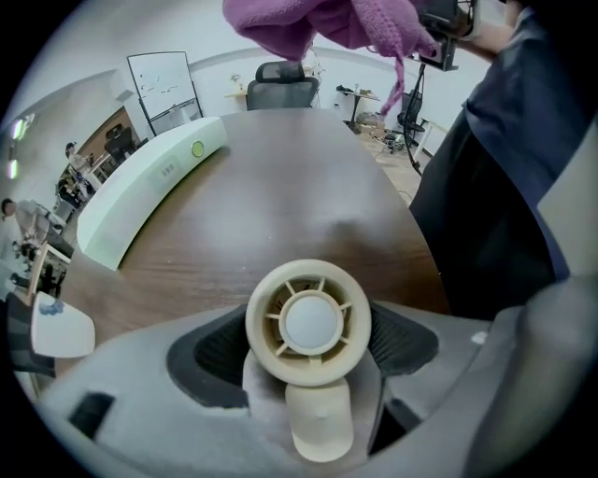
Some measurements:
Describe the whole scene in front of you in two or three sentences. A round cream object with spokes around a grey centre is between the dark pads of my gripper, above a dark brown table. A long, pale box with a green circle lies on the left of the table, and a purple cloth hangs at the top of the view. Behind the table is a room with an office chair, a whiteboard and some people working on the left.
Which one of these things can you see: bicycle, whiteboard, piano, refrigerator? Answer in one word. Whiteboard
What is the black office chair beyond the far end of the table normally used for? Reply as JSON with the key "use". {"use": "sitting"}
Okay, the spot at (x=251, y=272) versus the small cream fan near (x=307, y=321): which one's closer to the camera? The small cream fan near (x=307, y=321)
